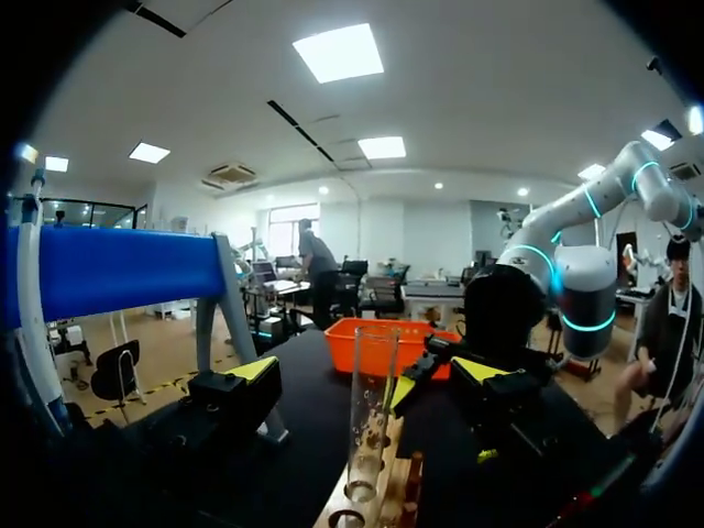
Q: In terms of distance from the camera, does the surface at x=304, y=199 exceed the surface at x=523, y=147? Yes or no?
A: Yes
Q: what depth is the surface at x=350, y=78 at
Report lengths in m. Number only.
A: 1.54
Q: Calculate the distance from the surface at x=483, y=213 to the surface at x=301, y=95. Report lengths in m. Number only.
A: 4.59
Q: Which one is more in the foreground, the surface at x=301, y=95 or the surface at x=414, y=188?
A: surface at x=301, y=95
Q: What depth would a depth sensor at the camera report for the surface at x=483, y=213 in m? Number only.
A: 4.80
